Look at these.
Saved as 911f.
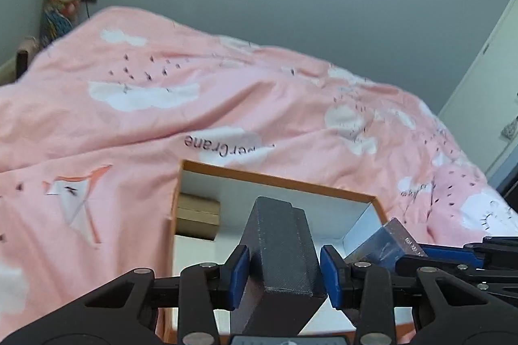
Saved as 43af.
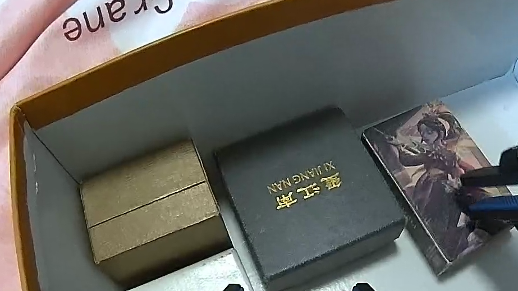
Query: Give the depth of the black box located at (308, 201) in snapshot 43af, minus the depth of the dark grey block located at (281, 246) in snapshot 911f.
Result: 0.039m
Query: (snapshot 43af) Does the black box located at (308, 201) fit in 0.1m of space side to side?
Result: yes
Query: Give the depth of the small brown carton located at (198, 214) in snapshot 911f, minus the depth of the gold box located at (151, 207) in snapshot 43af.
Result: 0.204m
